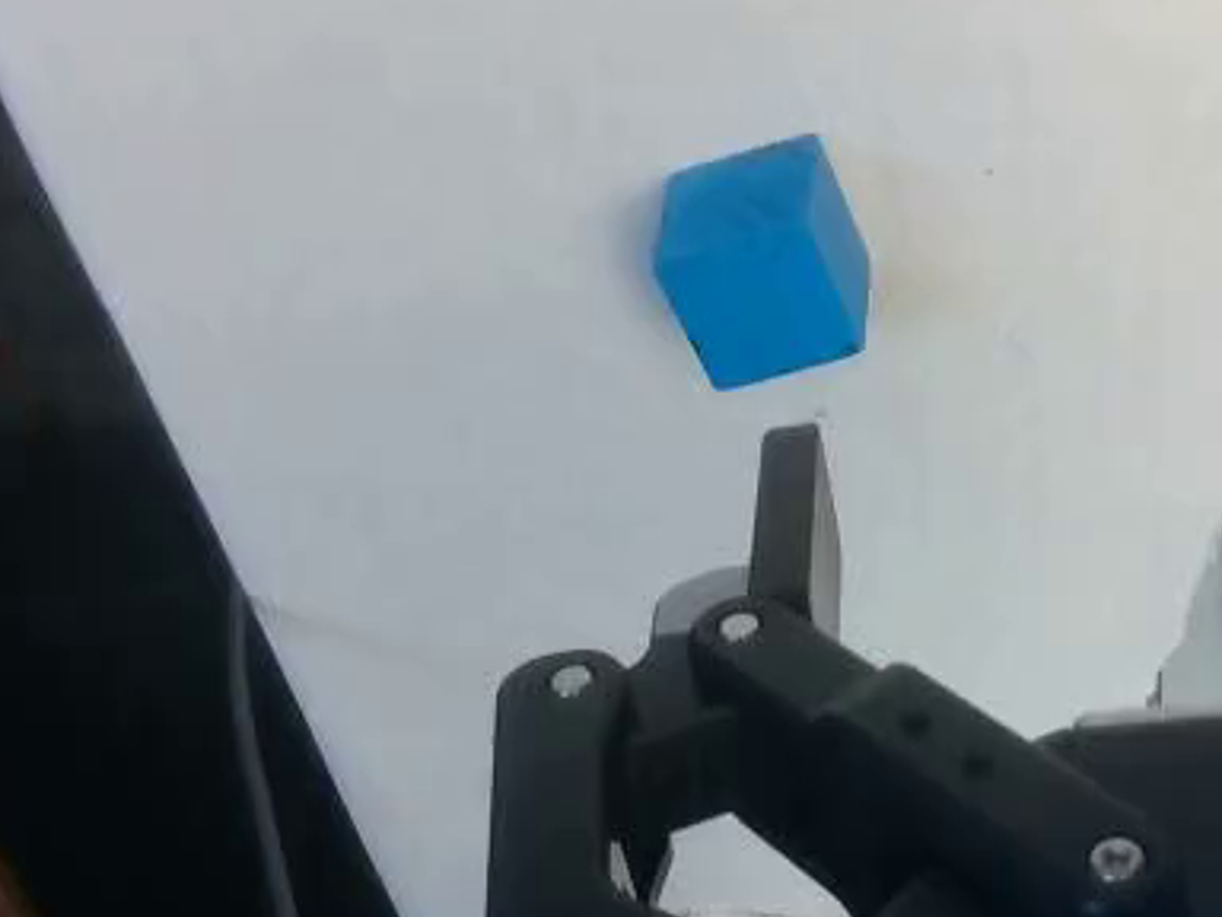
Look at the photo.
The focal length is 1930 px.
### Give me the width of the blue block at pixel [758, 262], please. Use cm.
6.4 cm

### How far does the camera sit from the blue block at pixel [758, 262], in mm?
563 mm

